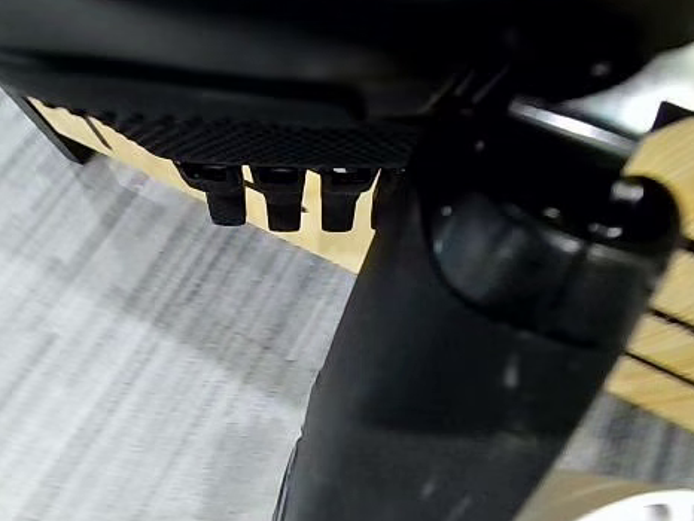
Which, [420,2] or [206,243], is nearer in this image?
[420,2]

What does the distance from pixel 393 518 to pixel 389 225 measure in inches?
1.80

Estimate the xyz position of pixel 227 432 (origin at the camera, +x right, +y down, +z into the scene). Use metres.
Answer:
(-0.159, 0.230, 0.585)

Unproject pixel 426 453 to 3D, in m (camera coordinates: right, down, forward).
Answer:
(0.011, 0.027, 0.062)

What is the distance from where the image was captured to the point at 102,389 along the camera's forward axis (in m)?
0.606

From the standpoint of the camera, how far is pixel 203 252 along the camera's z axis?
689 millimetres

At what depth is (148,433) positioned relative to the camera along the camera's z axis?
22.94 inches

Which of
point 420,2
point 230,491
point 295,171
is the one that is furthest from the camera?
point 230,491

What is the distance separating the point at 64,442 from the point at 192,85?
0.688 metres

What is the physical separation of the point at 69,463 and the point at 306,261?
1.382ft

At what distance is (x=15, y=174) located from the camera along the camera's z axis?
2.476ft

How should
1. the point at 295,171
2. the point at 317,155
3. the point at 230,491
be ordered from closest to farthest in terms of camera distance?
1. the point at 317,155
2. the point at 295,171
3. the point at 230,491

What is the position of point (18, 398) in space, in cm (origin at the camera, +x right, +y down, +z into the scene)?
(-45.9, 19.3, 60.0)

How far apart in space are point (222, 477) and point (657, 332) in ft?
1.648

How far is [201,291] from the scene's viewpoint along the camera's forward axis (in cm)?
66.3

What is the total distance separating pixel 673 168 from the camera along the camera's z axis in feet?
0.800

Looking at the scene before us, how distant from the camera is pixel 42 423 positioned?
0.586 m

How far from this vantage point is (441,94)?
0.183ft

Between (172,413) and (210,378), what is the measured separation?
6.7 centimetres

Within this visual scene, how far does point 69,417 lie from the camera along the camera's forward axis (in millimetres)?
590

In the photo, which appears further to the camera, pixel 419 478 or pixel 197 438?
pixel 197 438

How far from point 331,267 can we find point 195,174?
1.830 ft
